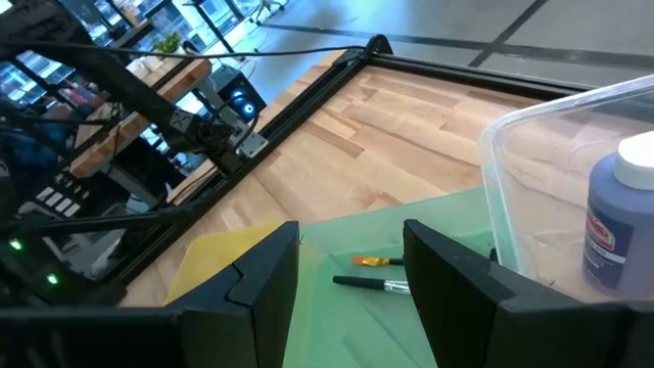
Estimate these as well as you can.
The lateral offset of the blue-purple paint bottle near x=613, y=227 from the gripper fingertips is 0.17 metres right.
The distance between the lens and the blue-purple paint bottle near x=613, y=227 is 0.21 metres.
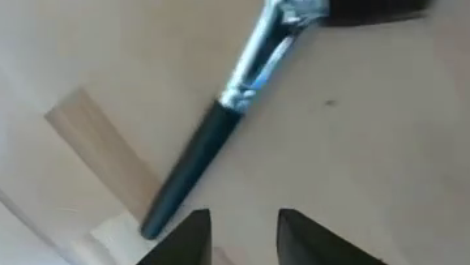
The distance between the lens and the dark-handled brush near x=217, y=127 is 0.17 metres.
